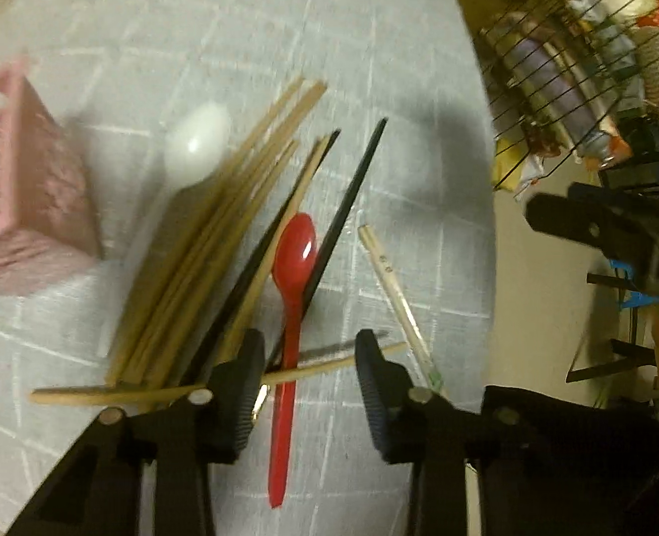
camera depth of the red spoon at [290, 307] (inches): 7
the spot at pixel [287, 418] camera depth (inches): 6
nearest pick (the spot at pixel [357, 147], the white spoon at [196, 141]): white spoon at [196, 141]
